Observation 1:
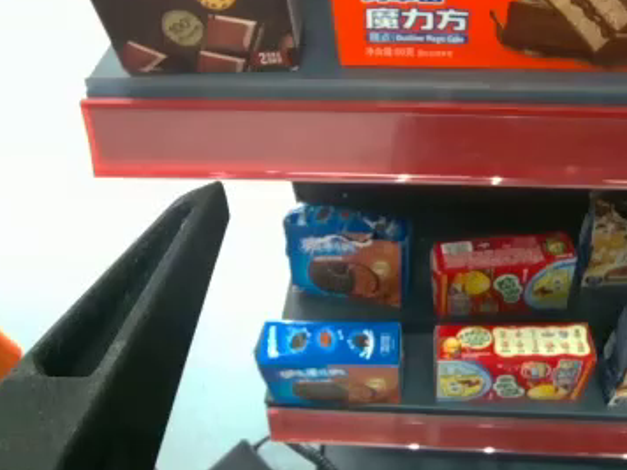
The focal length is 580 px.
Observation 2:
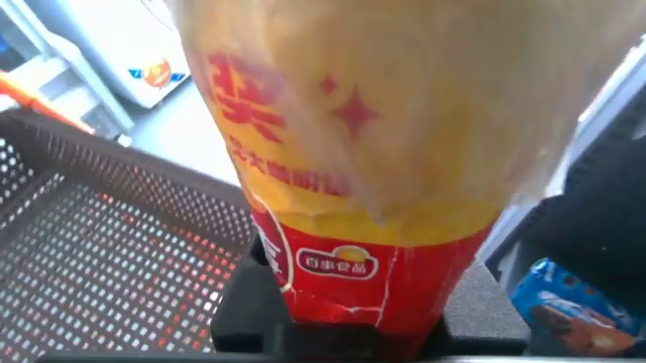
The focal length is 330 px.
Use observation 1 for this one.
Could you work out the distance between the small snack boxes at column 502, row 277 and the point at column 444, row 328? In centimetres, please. 10.3 centimetres
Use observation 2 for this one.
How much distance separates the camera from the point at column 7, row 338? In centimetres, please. 31.2 centimetres
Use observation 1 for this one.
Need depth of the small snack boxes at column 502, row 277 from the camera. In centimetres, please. 59.7 centimetres
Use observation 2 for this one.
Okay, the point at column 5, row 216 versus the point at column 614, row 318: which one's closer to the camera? The point at column 5, row 216
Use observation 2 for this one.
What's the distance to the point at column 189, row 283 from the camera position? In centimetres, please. 33.7 centimetres
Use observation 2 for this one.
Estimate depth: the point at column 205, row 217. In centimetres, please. 33.3 centimetres
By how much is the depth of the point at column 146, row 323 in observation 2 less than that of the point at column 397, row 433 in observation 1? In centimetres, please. 28.2 centimetres
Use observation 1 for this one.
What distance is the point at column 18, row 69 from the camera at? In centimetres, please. 196.4 centimetres
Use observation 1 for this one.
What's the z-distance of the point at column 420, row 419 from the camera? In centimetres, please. 57.8 centimetres
